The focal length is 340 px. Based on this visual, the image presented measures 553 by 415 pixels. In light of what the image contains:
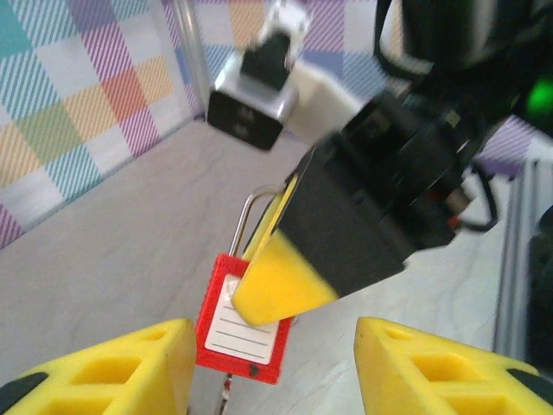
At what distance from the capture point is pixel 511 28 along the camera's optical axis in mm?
155

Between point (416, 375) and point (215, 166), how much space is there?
2.160 feet

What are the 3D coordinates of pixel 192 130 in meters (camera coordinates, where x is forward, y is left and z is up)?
(0.836, 0.196, 0.194)

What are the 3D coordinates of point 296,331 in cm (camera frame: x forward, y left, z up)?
(39.7, -3.0, -14.4)

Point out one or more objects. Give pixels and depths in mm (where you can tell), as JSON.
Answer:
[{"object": "steel shackle", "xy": [240, 225]}, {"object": "red padlock", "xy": [241, 334], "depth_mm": 137}]

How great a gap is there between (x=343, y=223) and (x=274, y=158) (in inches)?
22.66

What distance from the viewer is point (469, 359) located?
2.67 inches

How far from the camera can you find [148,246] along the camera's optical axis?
21.00 inches

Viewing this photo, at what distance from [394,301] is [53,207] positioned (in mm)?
621

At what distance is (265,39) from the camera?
156 millimetres

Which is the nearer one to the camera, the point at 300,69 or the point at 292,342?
the point at 300,69

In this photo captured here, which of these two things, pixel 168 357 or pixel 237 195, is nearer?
pixel 168 357

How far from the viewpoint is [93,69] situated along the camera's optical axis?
64.9 cm

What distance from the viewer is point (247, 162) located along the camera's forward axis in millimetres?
691

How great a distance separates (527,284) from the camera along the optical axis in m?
0.41

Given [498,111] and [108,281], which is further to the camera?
[108,281]

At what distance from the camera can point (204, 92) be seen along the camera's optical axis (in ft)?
2.90

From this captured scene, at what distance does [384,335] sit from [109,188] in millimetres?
692
